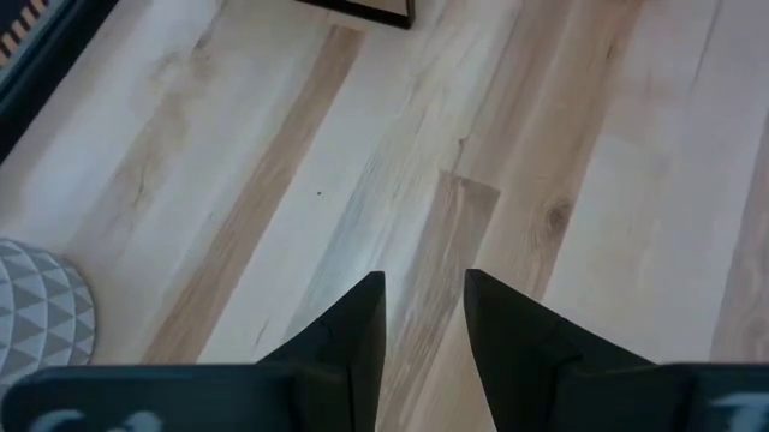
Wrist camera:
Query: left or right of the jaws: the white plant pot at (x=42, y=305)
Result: left
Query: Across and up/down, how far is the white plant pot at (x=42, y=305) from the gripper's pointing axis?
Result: left by 20.6 centimeters, down by 6.5 centimeters
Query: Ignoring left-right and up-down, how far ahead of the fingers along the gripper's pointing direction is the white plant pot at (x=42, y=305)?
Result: approx. 9.1 centimeters
